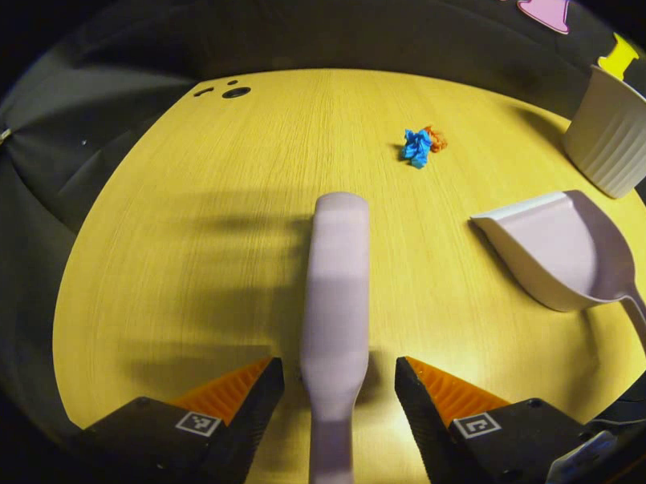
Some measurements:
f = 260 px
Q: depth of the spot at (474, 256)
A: Close to 204 mm.
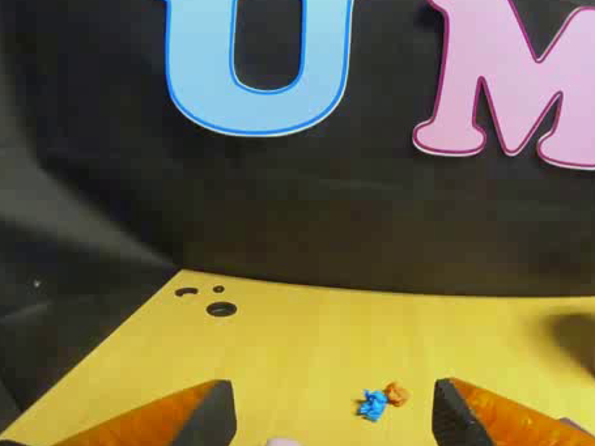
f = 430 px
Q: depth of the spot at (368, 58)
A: Close to 536 mm.
